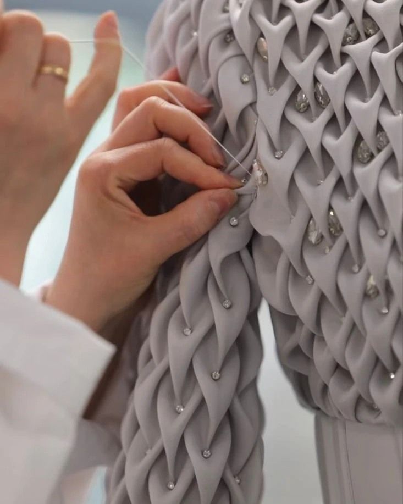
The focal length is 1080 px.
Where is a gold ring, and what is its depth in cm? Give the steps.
Location: (55, 72)
Edges: (40, 67), (68, 76)
Size in pixels = √((68 - 40)² + (76 - 67)²) = 29 px
True size ≈ 1.8 cm
Depth = focal length × true size / size in pixels = 1080 × 1.8 / 29 = 67.0 cm
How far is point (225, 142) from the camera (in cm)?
70.6
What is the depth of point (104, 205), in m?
0.70
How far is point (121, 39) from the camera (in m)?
0.68
